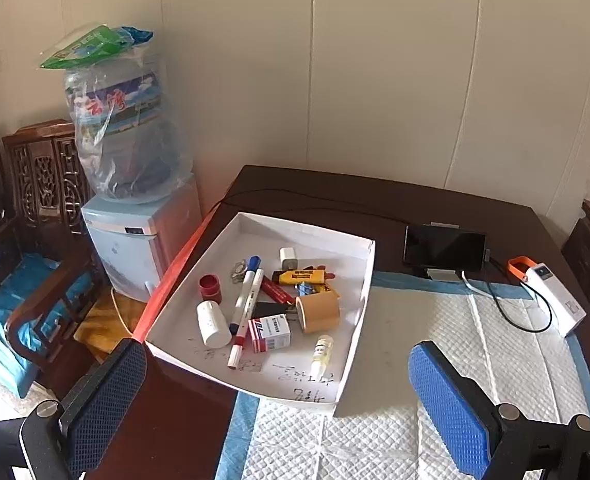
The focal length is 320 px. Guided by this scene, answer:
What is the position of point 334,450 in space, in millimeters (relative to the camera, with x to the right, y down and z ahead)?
(46, 226, 287)

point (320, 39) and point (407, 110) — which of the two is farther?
point (407, 110)

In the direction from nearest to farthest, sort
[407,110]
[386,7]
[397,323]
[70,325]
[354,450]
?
[354,450], [397,323], [386,7], [407,110], [70,325]

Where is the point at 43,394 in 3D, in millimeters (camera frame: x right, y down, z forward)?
(-789, 477, 674)

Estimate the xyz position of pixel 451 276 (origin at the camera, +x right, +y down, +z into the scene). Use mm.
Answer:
(270, 58, 497)

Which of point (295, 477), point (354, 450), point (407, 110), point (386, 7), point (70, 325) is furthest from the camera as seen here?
point (70, 325)

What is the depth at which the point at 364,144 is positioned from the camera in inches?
30.57

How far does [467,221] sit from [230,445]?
648mm

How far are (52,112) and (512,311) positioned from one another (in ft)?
4.662

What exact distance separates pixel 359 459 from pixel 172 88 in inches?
35.38

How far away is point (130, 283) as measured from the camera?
0.848 m

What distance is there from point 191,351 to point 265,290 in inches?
5.65

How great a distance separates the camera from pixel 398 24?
0.575m

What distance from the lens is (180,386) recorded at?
34.1 cm

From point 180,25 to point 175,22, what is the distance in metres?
0.016

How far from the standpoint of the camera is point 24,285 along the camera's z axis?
89.5 cm

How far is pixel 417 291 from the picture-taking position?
0.483 m

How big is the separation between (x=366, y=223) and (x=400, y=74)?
1.230ft

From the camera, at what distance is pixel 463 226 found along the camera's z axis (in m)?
0.641

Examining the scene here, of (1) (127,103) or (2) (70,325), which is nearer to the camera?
(1) (127,103)

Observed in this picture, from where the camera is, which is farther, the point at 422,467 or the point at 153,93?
the point at 153,93

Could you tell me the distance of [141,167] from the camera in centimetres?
66.9

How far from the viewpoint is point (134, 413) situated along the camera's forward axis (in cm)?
30.3
